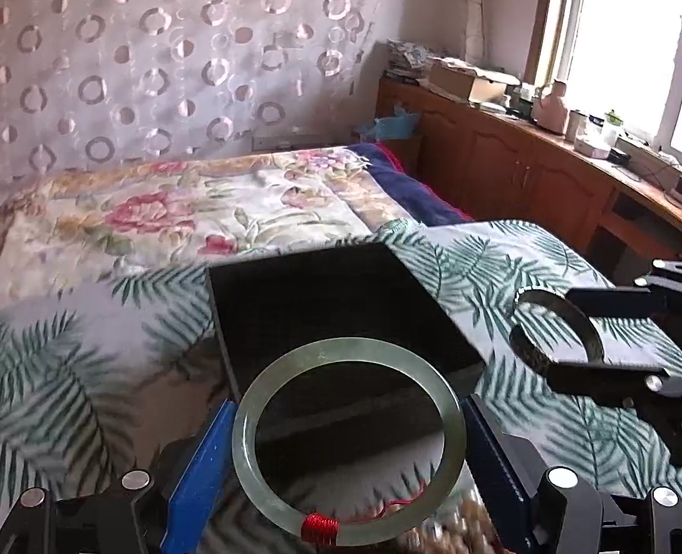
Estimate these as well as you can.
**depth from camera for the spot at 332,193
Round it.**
About 1.16 m.

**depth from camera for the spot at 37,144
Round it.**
About 1.41 m.

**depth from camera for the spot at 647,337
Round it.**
About 0.31 m.

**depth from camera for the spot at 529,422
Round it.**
About 0.22 m.

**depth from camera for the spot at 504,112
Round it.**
About 1.56 m.

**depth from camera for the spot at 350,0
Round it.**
About 1.71 m.

